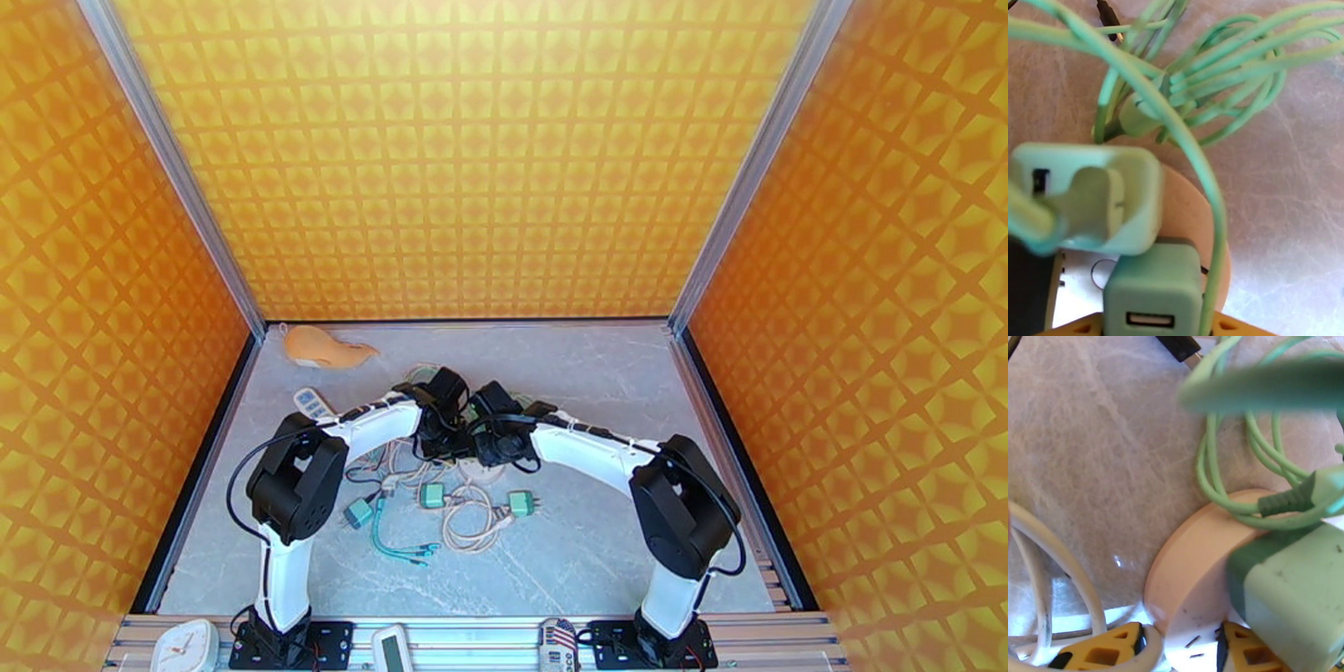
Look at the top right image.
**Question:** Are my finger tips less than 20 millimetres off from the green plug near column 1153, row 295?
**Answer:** No

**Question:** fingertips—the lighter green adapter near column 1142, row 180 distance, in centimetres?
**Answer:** 4.9 centimetres

